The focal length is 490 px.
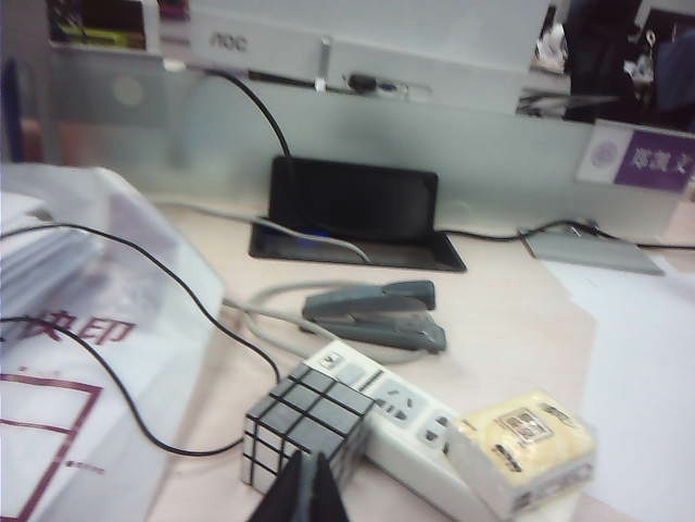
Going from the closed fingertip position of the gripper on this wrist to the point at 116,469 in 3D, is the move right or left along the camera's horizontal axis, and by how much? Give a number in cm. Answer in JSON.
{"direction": "left", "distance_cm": 12.9}

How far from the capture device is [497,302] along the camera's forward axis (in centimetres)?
54.7

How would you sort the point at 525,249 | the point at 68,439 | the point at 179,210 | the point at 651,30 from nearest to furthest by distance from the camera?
the point at 68,439 → the point at 179,210 → the point at 525,249 → the point at 651,30

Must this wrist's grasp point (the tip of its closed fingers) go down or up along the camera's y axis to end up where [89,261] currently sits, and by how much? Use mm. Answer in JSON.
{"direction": "up", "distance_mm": 38}

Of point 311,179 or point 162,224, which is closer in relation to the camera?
point 162,224

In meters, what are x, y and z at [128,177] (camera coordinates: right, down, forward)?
(-0.297, -0.110, 0.645)

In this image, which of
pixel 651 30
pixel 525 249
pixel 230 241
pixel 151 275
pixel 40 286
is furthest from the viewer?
pixel 651 30

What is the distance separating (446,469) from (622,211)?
0.60m

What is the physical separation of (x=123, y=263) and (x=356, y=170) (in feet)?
1.05

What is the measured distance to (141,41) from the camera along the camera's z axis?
2.671 ft

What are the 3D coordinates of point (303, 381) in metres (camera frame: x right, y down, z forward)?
(-0.034, 0.075, 0.312)

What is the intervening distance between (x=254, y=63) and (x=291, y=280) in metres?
0.44

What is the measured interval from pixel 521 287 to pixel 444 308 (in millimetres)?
124

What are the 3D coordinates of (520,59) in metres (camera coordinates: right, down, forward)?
(0.248, -0.307, 0.751)

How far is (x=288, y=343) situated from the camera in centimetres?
42.7

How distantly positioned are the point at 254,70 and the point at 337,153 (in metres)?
0.26

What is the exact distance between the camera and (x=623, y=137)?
68.2 centimetres

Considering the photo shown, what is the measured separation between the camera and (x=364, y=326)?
445 mm

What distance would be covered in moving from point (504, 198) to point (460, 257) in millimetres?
149

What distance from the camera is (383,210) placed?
657mm

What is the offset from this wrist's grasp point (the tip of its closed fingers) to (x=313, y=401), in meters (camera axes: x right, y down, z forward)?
(-0.017, 0.046, 0.203)

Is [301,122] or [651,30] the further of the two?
[651,30]

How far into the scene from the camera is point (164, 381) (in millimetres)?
339

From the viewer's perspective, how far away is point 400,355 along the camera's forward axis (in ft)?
1.43

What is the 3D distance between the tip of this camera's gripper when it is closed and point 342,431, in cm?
19.6

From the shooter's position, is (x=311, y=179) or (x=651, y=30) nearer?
(x=311, y=179)

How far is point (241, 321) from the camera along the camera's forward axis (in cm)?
44.8
